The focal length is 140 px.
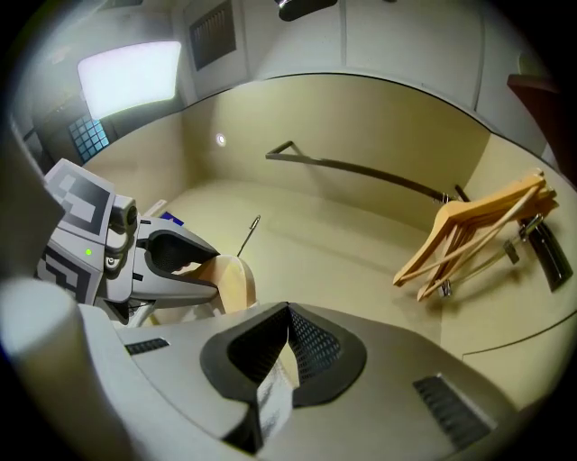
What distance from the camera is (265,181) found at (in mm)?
844

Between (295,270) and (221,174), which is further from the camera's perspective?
(221,174)

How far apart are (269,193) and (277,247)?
0.400m

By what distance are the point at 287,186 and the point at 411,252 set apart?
0.739 meters

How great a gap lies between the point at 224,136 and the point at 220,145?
8.6 cm

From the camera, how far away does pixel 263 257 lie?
0.508m

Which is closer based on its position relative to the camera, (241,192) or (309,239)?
(309,239)

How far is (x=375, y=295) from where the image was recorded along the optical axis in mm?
387

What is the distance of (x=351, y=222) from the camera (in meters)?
0.614

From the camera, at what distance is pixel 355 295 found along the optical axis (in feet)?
1.295

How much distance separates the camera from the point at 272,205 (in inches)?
28.11

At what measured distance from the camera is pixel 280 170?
29.27 inches

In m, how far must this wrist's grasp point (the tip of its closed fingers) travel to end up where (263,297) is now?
0.348

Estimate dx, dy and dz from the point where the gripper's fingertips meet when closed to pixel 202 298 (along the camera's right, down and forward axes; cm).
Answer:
(-8.7, 1.8, 1.4)

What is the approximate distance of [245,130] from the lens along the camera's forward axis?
0.635 meters

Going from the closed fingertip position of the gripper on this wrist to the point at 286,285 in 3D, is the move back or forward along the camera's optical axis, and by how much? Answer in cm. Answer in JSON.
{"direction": "forward", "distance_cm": 32.5}

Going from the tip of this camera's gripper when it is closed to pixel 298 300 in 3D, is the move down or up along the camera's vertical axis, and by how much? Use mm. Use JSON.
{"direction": "down", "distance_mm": 163}

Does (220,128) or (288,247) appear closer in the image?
(288,247)

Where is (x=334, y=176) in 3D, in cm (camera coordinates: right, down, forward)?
(22.1, -27.4, 64.0)

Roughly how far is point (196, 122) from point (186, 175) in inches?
16.02

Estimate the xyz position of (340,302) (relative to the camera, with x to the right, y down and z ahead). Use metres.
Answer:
(0.155, 0.223, 0.387)

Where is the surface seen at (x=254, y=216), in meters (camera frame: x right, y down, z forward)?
(-0.180, -0.073, 0.662)

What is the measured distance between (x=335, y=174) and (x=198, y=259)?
665 mm

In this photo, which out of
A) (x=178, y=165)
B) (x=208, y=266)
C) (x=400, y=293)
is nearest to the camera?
(x=208, y=266)

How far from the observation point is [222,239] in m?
0.568

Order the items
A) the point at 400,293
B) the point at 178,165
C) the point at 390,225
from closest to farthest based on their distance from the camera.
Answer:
the point at 400,293 → the point at 390,225 → the point at 178,165

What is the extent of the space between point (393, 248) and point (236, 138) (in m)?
1.010
